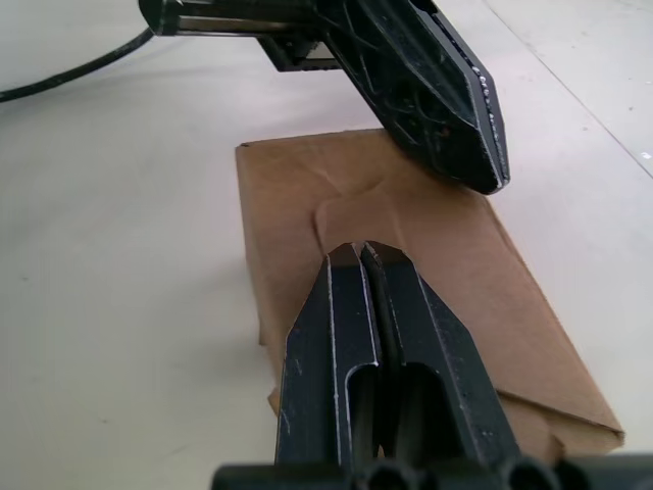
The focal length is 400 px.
I'd like to know how much farther pixel 163,60 is than pixel 285,316 from where the camera is.
A) 36.2cm
B) 22.0cm
C) 8.2cm
D) 13.4cm
Answer: D)
Pixel 317,59 or pixel 370,319: which one is farther away from the camera?
A) pixel 317,59
B) pixel 370,319
Answer: A)
Less than 3.1cm between the lens and pixel 351,319?
A) Yes
B) No
Answer: B)
